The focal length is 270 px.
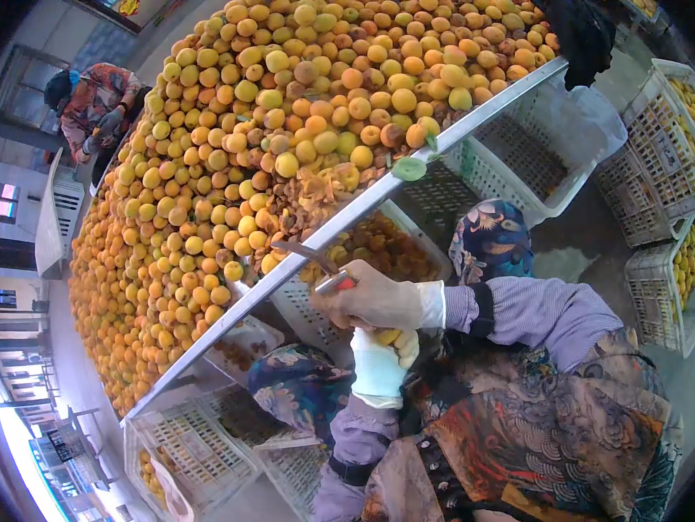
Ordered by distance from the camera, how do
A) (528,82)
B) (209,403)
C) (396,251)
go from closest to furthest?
(528,82)
(396,251)
(209,403)

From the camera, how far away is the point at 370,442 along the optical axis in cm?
27.6

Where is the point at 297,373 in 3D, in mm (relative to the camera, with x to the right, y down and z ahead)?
(-85, 191, 419)

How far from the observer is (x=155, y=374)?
537 mm

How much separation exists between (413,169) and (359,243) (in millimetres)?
394

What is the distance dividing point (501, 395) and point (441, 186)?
0.691m

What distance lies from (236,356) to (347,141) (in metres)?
0.897

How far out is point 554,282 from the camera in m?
0.239

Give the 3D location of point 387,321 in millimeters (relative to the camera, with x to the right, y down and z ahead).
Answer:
(41, 61, 263)

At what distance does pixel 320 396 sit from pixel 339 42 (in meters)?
0.654

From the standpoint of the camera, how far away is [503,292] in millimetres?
259

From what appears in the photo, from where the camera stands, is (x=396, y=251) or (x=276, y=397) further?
(x=396, y=251)

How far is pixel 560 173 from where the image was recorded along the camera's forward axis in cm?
63.9

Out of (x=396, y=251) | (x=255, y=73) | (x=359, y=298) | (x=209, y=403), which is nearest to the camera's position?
(x=359, y=298)

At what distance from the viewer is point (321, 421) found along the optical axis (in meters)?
0.392

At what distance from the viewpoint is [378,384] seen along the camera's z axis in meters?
0.301

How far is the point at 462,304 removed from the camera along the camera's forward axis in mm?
266

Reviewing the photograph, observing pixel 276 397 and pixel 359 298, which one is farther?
pixel 276 397

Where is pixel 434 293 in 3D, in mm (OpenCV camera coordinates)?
(93, 34, 273)

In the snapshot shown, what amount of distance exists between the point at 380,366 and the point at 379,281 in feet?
0.365

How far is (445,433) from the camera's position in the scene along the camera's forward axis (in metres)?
0.255

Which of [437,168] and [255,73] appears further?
[437,168]

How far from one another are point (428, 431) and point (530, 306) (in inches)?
7.58
